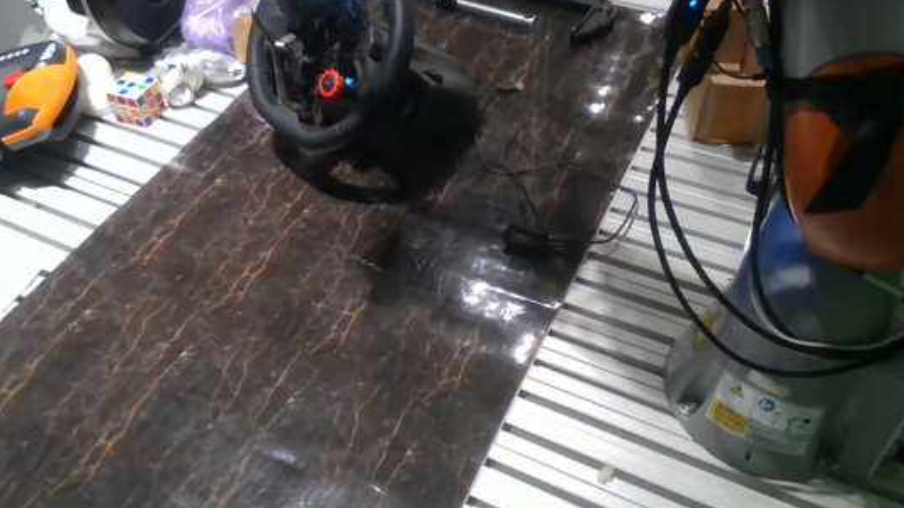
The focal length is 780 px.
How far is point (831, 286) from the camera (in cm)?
52.1
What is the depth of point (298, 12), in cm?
71.9
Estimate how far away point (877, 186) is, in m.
0.467
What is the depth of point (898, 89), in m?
0.446
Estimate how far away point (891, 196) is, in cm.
46.5
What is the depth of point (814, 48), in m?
0.469
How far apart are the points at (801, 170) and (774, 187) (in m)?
0.036
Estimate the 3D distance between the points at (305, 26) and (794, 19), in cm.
43.1
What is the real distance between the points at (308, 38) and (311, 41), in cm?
0.7
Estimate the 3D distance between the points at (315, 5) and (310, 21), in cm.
2.5
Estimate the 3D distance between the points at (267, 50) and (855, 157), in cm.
49.8
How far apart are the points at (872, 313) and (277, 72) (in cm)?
53.3
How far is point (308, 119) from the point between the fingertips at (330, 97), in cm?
5.0
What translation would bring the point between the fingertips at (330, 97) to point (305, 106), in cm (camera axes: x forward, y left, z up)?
-5.0, 1.9, -1.9
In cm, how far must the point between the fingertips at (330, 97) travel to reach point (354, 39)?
6.5
